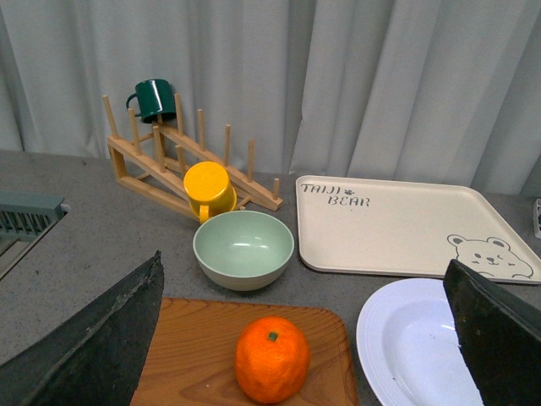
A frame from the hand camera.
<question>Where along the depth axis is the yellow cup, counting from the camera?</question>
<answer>The camera is separated from the yellow cup by 48.9 cm.</answer>
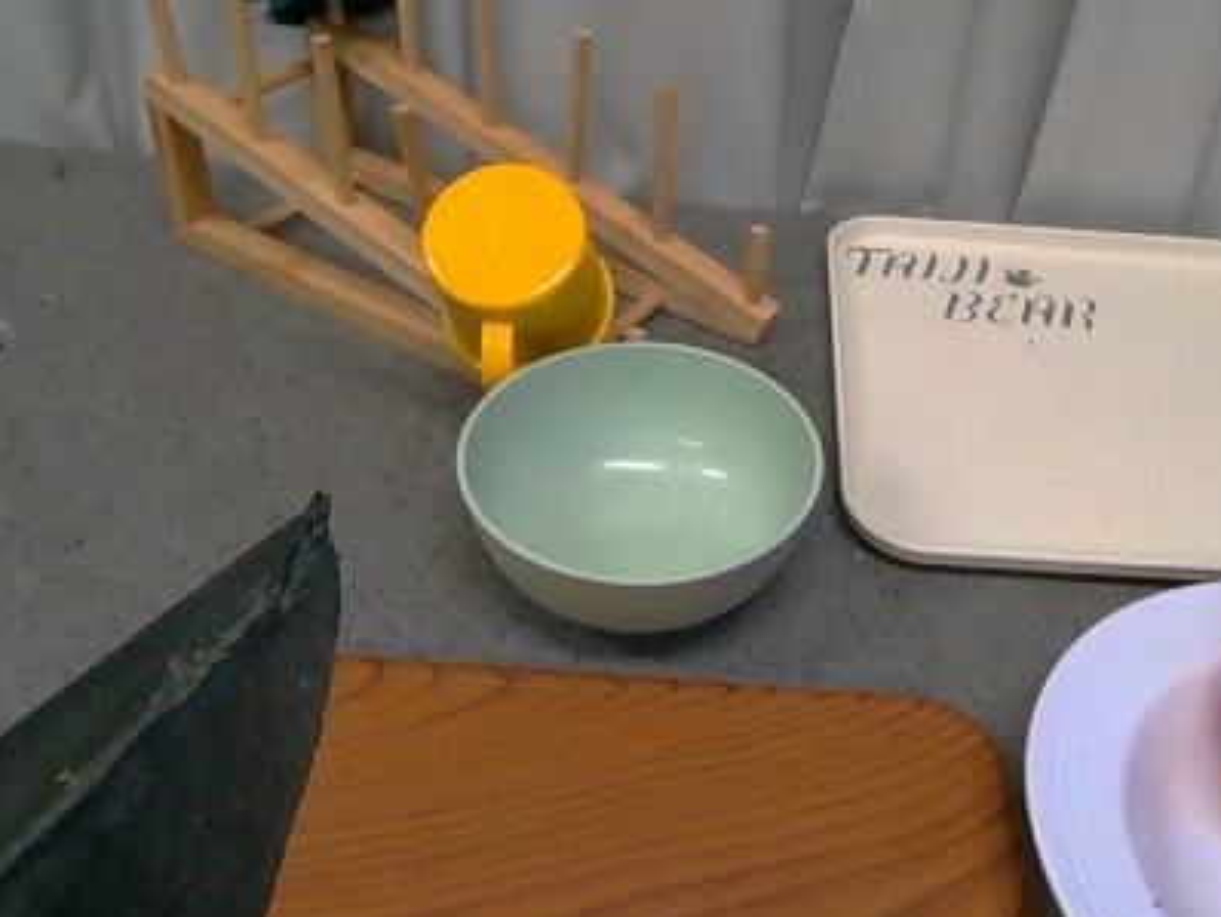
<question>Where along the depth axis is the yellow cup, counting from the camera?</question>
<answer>The camera is separated from the yellow cup by 49.3 cm.</answer>
